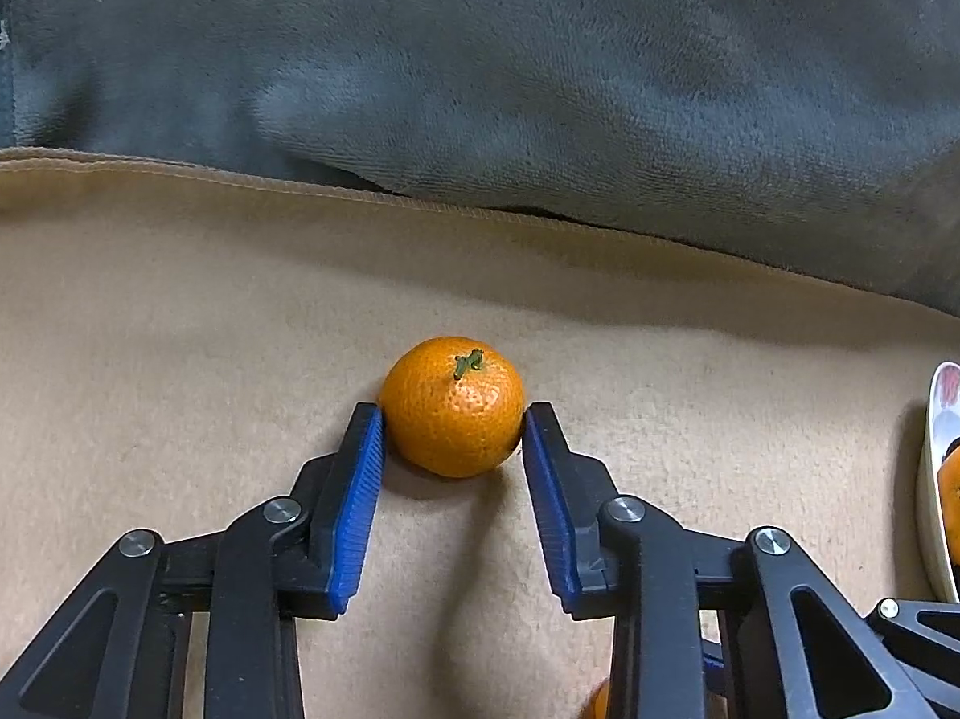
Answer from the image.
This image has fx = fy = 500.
If the frame stays fixed, which way must the picture move to put the tan cloth seen at [122, 345] in the centre, left or right? -> right
Does the tan cloth seen at [122, 345] appear somewhere other than right of the photo's centre? -> yes
